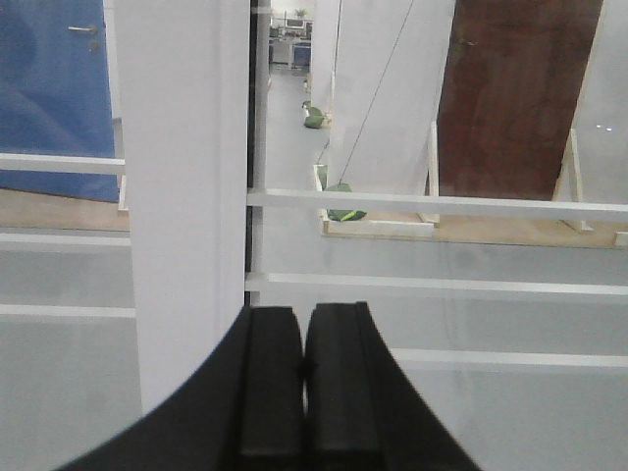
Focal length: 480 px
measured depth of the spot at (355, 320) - 4.1 in.
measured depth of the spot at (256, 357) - 3.7 in.
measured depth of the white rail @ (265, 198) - 15.2 in.
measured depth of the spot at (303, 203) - 15.4 in.
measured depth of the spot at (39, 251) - 15.6 in.
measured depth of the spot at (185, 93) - 11.7 in.
